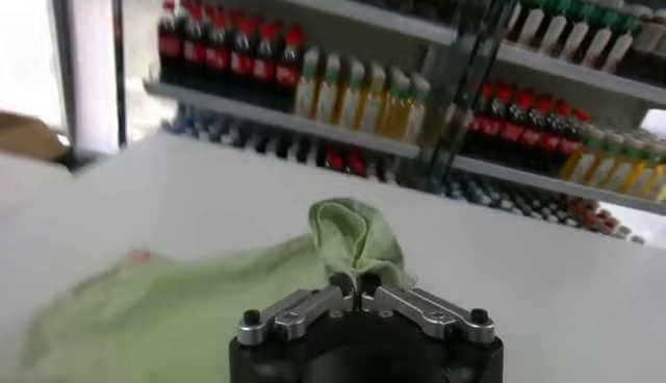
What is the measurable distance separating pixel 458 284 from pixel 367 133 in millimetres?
776

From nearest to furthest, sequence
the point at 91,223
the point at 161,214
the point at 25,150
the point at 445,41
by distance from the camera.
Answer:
the point at 91,223
the point at 161,214
the point at 445,41
the point at 25,150

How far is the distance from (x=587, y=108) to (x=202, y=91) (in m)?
1.505

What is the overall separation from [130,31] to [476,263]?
70.83 inches

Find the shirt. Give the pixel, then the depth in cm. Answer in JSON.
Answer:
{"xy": [167, 311], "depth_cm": 27.7}

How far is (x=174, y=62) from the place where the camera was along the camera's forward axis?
3.389 feet

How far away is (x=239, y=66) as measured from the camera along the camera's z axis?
3.383 ft

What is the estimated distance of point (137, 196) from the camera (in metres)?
0.403

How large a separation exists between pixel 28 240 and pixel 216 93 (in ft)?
2.770

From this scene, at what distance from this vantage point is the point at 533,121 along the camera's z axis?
1.118 metres

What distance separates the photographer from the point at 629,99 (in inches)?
55.13

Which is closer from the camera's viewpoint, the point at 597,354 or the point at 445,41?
the point at 597,354

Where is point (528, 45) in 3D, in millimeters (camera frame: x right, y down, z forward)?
(604, -469, 1054)

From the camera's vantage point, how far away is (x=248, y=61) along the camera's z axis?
1027mm

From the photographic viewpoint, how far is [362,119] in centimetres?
110.4

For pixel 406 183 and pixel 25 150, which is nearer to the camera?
pixel 406 183

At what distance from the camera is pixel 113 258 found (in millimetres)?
313

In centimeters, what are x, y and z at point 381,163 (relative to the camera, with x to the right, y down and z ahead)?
(18.7, -12.8, 133.6)
